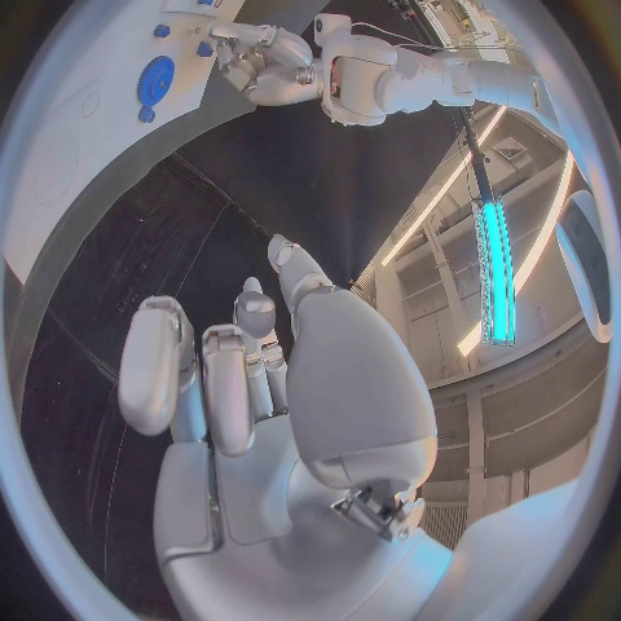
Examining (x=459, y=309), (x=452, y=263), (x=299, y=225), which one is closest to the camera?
(x=299, y=225)

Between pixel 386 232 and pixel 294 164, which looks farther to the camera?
pixel 386 232

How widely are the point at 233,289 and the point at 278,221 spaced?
408 mm

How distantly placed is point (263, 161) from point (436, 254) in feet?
7.608

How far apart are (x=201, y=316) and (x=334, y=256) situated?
0.901 metres

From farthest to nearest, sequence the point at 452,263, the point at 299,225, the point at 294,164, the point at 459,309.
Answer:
the point at 452,263 > the point at 459,309 > the point at 299,225 > the point at 294,164

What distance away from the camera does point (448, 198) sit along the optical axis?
217.1 centimetres

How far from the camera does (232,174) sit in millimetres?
709

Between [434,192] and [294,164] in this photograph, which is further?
[434,192]

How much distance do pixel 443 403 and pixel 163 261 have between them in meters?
2.654

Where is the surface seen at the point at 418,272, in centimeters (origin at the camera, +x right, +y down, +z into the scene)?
(193.7, -51.1, 256.2)

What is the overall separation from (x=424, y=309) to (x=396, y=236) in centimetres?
124.1

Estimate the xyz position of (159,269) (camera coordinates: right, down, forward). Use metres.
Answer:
(-0.585, -0.131, 0.557)

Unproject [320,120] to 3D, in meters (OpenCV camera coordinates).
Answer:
(0.072, -0.681, 0.607)

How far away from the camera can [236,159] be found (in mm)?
667

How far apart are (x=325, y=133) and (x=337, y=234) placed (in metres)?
0.517

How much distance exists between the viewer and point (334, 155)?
2.417ft

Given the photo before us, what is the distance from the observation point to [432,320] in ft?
7.026

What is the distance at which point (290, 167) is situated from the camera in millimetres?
748

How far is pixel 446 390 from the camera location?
1563 mm

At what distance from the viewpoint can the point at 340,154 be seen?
73.3 cm

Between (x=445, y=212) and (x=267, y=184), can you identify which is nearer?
(x=267, y=184)

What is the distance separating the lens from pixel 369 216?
101.5cm
